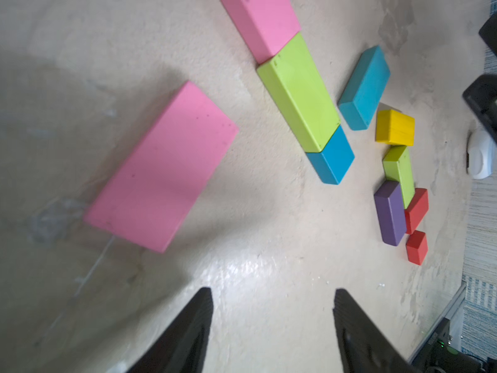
Input: With respect to the gripper, is the loose pink block located on the left or on the right?
Output: left
Input: In the picture from the camera on the wrist, what's the up/down difference between the loose pink block and the gripper's direction line in mm?
Output: 57 up
Input: 20 mm forward along the gripper axis — would that still leave it short of the loose pink block? Yes or no?
Output: No
